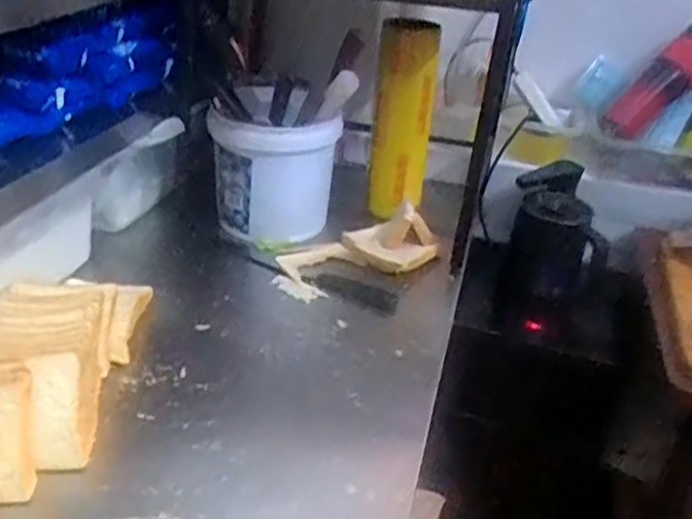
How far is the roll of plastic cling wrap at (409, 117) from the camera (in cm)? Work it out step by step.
Opposite edges: (409, 18), (390, 217)
True size ≈ 31.3 cm
Apparent size = √((409 - 390)² + (217 - 18)²) = 200 px
Focal length ≈ 730 px
Distance = focal length · true size / apparent size = 730 · 31.3 / 200 = 114.2 cm
